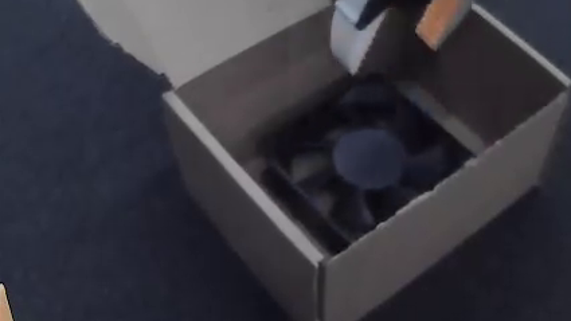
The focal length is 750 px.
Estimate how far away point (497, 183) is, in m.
0.379
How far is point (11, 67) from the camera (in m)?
0.504
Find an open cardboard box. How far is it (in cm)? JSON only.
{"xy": [402, 253], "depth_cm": 35.7}
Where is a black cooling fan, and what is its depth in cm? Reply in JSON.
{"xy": [364, 161], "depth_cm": 41.1}
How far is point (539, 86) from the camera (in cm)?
37.7
